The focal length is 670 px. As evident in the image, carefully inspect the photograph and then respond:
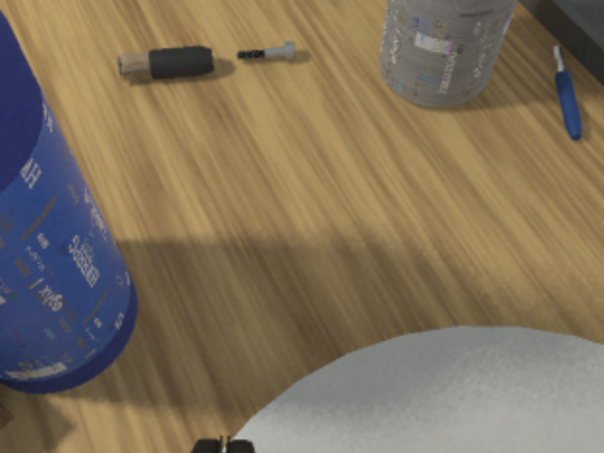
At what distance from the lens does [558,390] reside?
24.0cm

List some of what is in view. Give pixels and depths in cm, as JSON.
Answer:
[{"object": "plug", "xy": [166, 64], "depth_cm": 32.1}, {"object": "bolt", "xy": [271, 53], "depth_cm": 33.2}]

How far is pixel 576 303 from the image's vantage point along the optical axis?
0.271 meters

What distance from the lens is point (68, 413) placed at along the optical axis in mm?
246

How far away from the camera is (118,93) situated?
32.7cm

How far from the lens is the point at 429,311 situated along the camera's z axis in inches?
10.59

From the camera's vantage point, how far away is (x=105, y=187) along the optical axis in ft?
0.980

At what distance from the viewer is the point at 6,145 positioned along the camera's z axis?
6.05 inches

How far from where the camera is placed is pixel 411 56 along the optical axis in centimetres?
29.8
